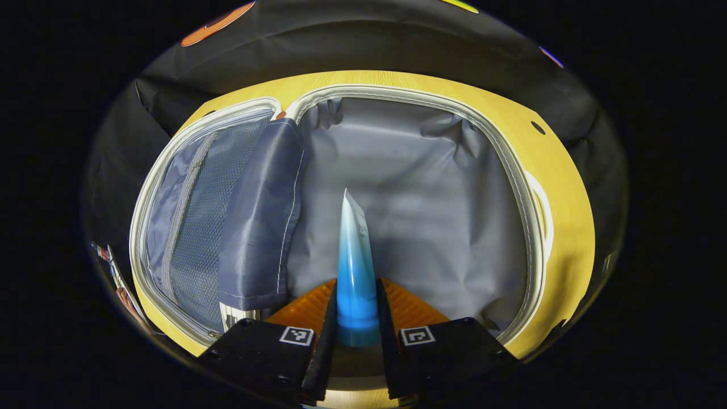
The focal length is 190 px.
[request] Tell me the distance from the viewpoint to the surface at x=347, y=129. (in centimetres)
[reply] 19.2
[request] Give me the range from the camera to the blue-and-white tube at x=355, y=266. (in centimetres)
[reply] 11.4
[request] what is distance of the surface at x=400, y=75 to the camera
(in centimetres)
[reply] 29.6
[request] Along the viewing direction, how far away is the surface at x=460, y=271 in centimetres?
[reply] 13.0
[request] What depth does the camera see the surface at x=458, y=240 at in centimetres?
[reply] 14.3
